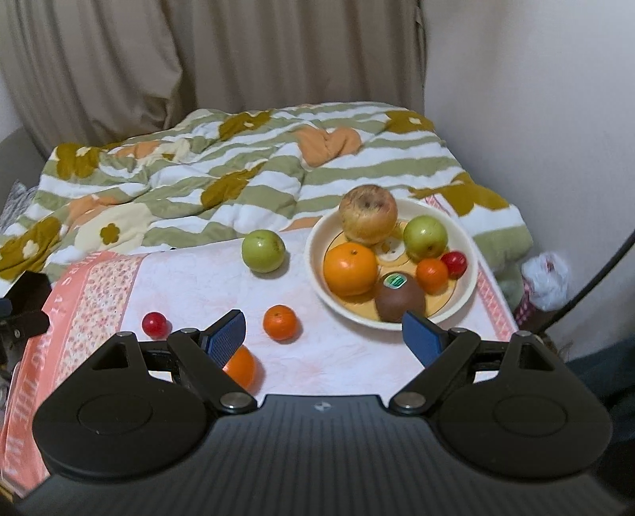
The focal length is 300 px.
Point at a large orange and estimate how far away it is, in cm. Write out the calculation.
Location: (349, 267)
Edges: (323, 272), (377, 265)
Apparent size = sqrt((377 - 323)^2 + (272 - 265)^2) = 54 px
True size: about 5.7 cm
Depth = focal length * true size / apparent size = 300 * 5.7 / 54 = 31.7 cm
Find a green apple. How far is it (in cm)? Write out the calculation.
Location: (263, 249)
Edges: (241, 251), (285, 251)
Apparent size = 285 - 241 = 44 px
True size: about 5.2 cm
Depth = focal length * true size / apparent size = 300 * 5.2 / 44 = 35.5 cm
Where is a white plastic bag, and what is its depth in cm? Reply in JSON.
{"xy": [545, 271], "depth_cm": 61.8}
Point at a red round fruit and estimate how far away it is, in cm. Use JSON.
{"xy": [455, 260], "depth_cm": 31.1}
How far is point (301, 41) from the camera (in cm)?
109.3
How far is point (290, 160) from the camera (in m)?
0.81
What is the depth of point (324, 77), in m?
1.26
